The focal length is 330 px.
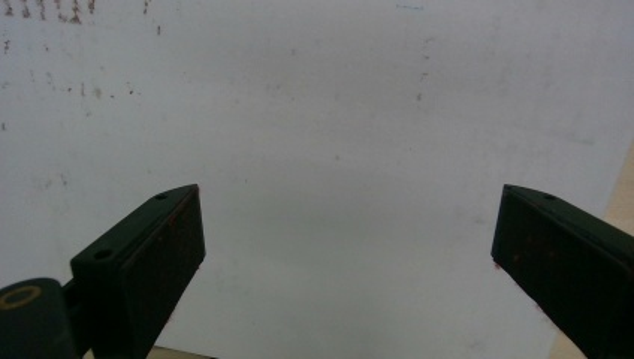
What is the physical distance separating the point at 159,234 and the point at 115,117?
0.614 ft

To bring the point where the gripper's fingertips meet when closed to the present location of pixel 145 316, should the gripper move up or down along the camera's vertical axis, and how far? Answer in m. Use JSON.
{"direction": "down", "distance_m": 0.021}

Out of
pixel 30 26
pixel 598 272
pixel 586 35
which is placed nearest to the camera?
pixel 598 272

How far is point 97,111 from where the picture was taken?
21.8 centimetres

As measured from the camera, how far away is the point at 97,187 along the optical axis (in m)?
0.24

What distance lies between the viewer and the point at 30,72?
214mm

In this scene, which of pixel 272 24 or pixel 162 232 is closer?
pixel 162 232

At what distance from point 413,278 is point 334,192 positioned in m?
0.08

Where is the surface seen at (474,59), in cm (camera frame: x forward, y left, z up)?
(18.5, -9.1, 6.9)

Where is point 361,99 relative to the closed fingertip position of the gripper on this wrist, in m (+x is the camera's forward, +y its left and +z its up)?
(0.086, -0.018, 0.055)

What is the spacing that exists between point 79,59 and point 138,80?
4.0 centimetres

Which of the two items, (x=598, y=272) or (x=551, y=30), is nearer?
(x=598, y=272)

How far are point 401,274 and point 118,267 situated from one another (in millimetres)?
201

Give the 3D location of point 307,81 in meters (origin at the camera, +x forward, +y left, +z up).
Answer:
(0.199, 0.006, 0.060)

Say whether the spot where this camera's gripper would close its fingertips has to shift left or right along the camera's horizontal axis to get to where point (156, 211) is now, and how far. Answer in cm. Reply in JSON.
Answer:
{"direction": "left", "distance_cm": 4.7}

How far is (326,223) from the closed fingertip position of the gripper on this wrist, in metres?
0.11

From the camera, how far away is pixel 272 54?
0.20m

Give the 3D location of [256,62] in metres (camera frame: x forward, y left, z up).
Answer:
(0.199, 0.037, 0.072)

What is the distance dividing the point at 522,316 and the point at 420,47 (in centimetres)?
19.5

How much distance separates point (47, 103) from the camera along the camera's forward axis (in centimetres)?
22.0

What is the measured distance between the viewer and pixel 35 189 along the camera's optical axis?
241mm

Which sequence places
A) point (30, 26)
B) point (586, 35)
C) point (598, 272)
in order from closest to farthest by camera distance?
point (598, 272) → point (586, 35) → point (30, 26)

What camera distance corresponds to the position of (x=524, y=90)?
186mm

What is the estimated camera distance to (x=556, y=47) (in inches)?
7.03

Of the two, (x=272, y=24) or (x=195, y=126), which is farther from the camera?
(x=195, y=126)

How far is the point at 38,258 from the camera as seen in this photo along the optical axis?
0.850 ft

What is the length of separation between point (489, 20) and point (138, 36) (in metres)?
0.21
